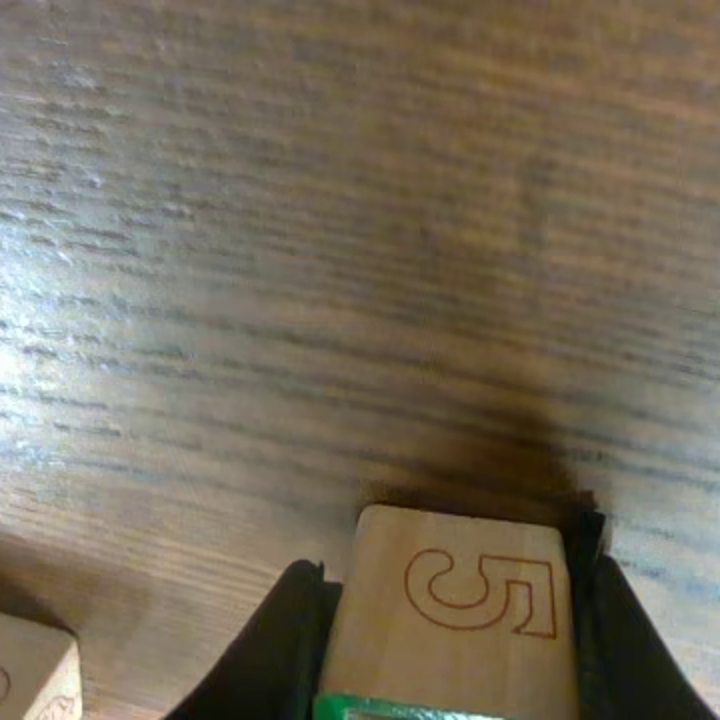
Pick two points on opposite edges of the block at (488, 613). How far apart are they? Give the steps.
True size ≈ 2.9 cm
Opposite edges: (337, 613), (571, 613)
Size in pixels = 571 − 337 = 234 px
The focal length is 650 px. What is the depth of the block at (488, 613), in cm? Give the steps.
Depth = focal length × true size ÷ size in pixels = 650 × 2.9 ÷ 234 = 8.1 cm
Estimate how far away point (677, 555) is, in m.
0.094
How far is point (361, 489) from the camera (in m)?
0.095
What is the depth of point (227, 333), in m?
0.085
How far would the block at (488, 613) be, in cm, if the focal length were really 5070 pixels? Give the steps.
Depth = focal length × true size ÷ size in pixels = 5070 × 2.9 ÷ 234 = 62.8 cm
